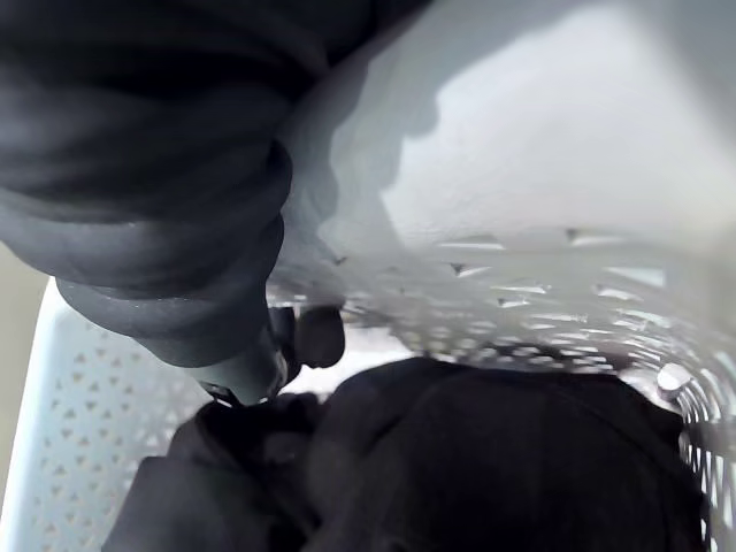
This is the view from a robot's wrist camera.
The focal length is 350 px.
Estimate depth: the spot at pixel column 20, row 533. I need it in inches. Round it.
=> 5 in.
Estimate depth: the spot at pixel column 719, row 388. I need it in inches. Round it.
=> 4 in.
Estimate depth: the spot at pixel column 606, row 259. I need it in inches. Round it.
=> 3 in.
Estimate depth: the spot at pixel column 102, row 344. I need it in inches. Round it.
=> 6 in.
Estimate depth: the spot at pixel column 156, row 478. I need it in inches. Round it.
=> 5 in.
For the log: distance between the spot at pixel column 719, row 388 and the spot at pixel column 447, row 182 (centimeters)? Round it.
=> 11 cm.
